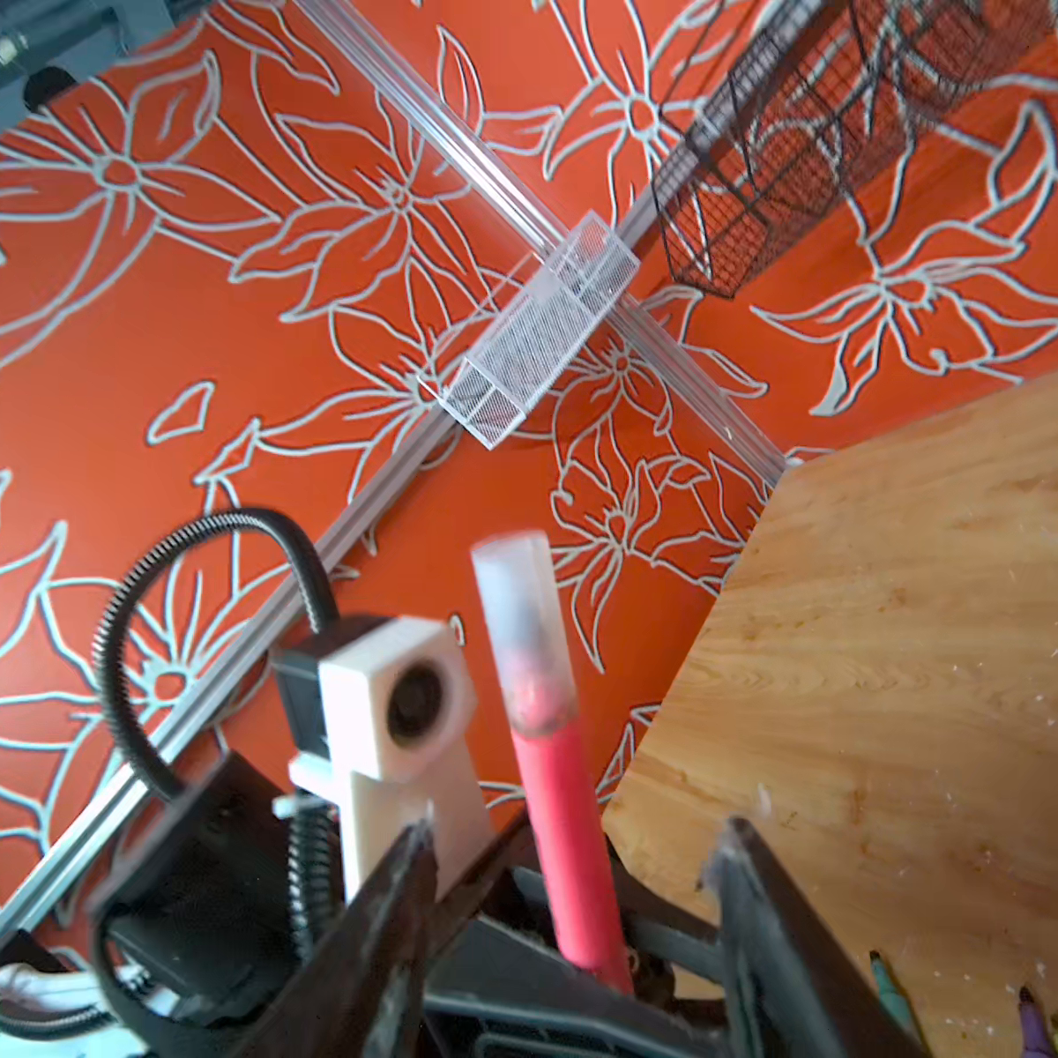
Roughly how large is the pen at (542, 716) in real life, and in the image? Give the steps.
True size: about 9.1 cm
Opposite edges: (506, 535), (594, 973)
Size in the image = sqrt((594 - 506)^2 + (973 - 535)^2) = 447 px
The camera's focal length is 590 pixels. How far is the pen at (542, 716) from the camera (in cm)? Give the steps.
Depth = focal length * true size / size in the image = 590 * 9.1 / 447 = 12.0 cm
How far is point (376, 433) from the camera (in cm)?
71.3
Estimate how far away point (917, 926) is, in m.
0.35
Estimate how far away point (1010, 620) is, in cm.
42.8
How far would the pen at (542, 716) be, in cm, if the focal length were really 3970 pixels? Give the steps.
Depth = focal length * true size / size in the image = 3970 * 9.1 / 447 = 80.8 cm
